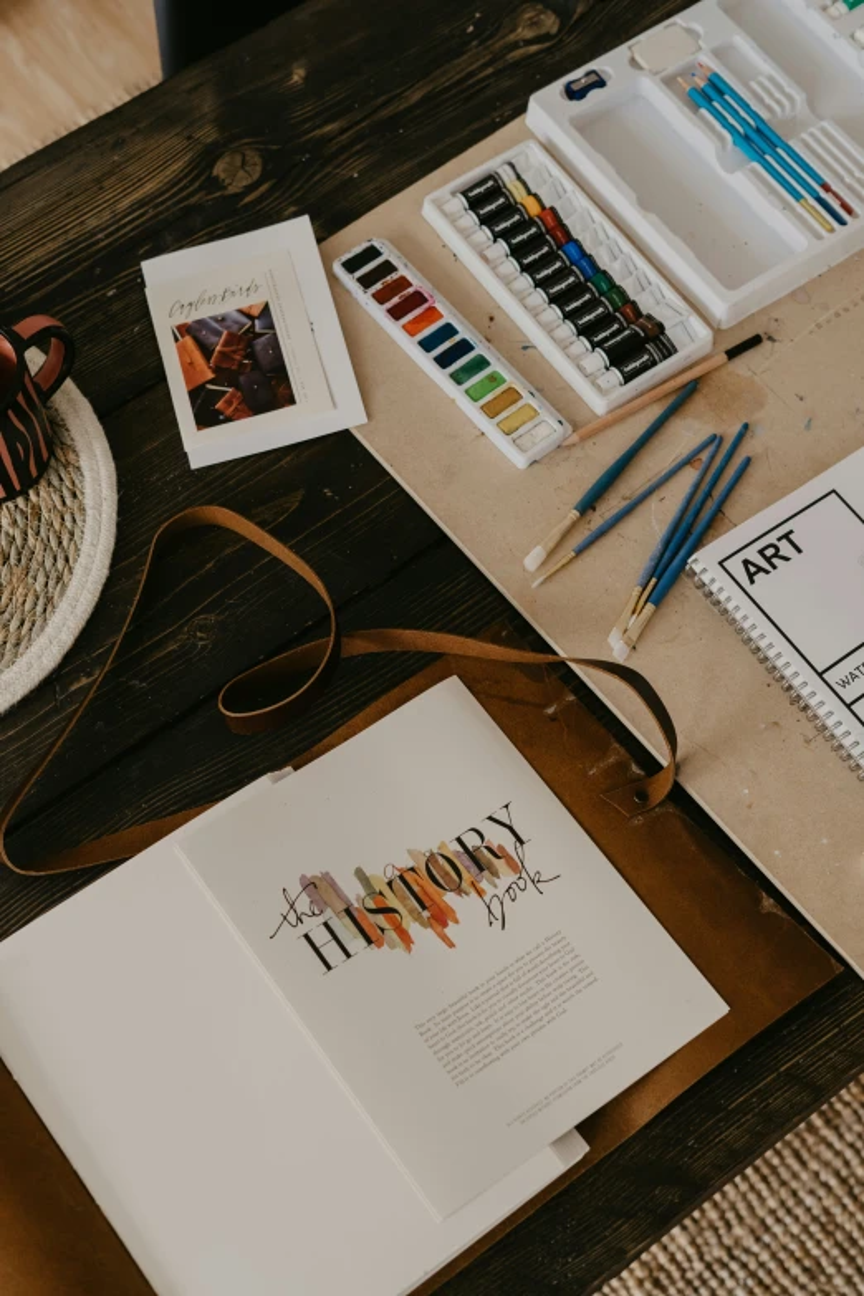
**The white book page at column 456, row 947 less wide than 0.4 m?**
Yep

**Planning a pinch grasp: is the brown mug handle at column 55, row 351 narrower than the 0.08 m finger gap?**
Yep

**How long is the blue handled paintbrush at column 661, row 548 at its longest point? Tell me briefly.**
around 0.16 m

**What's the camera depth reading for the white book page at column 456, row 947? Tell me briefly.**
Approximately 1.13 m.

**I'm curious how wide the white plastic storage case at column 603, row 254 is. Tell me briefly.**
About 0.10 m, judging by the image.

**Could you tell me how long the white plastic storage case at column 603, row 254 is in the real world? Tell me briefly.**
Around 0.21 m, longest side.

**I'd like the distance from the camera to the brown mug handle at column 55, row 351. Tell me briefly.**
Its depth is about 1.19 m.

